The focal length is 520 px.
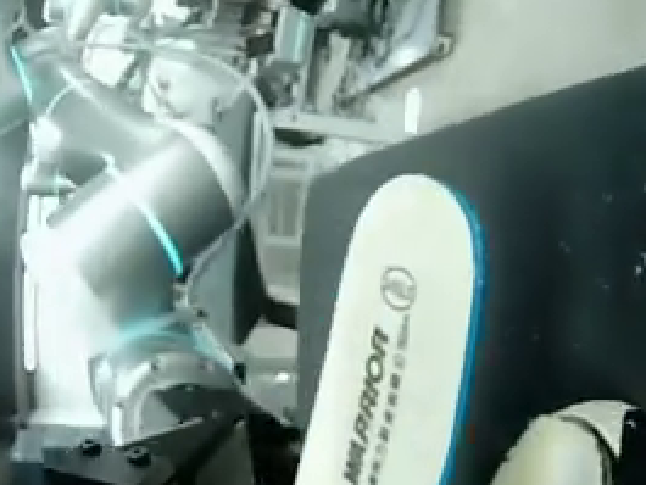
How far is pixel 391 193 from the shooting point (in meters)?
0.149

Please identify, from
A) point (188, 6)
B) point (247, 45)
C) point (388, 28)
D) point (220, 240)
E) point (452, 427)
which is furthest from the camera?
point (188, 6)

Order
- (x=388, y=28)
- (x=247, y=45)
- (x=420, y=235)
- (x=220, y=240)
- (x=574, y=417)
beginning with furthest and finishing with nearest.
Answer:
(x=247, y=45) > (x=388, y=28) > (x=220, y=240) > (x=574, y=417) > (x=420, y=235)

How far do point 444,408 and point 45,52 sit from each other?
0.615 metres

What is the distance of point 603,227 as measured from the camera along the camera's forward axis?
0.806ft

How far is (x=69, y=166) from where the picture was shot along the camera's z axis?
44.4 cm

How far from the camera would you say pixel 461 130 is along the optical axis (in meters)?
0.383

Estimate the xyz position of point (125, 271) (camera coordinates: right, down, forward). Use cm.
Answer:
(-13.8, 2.0, 34.0)

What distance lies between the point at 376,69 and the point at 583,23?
1.107 m

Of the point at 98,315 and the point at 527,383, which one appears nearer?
the point at 527,383

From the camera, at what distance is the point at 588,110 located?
0.852 ft

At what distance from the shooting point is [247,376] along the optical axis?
1364mm

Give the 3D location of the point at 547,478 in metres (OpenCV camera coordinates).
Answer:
(0.104, 0.117, 0.215)

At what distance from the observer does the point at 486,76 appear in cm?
150.6

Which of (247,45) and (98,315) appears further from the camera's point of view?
(247,45)

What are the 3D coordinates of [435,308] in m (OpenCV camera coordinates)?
(0.028, 0.017, 0.126)

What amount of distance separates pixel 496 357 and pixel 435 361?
8.82 inches

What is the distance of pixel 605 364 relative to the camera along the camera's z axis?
237 mm

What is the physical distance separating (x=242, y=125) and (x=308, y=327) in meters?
0.822

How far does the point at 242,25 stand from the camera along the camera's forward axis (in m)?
3.856

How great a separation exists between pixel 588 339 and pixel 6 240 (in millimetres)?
5412

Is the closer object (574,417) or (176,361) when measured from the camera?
(574,417)
